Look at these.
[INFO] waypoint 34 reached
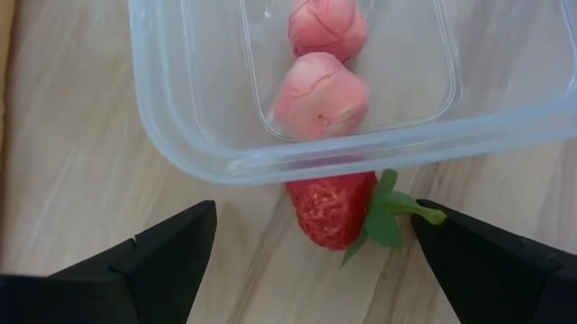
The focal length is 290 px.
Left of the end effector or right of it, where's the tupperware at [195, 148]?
left

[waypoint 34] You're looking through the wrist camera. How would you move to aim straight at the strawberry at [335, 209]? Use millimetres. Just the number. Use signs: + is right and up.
(+4, +13)

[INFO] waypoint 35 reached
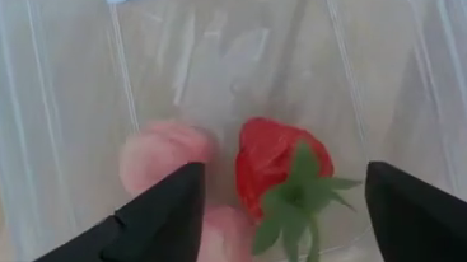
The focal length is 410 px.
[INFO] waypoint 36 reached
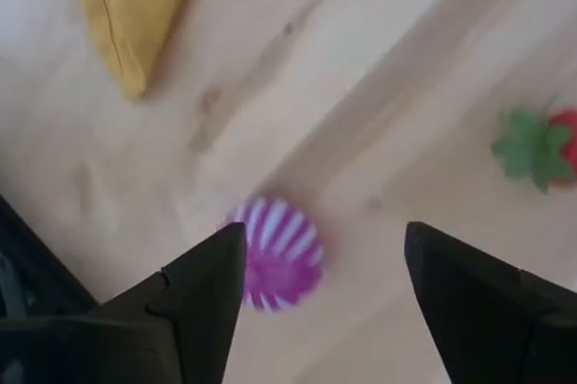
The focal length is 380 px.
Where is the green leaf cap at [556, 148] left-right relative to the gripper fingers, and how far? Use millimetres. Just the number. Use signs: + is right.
+94

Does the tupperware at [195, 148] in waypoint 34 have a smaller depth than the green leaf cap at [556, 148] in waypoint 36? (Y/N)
Y

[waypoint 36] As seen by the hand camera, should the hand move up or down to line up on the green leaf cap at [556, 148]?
up

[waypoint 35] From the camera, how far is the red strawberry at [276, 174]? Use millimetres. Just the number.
133

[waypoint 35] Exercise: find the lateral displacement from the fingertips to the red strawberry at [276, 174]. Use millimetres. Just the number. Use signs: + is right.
-2

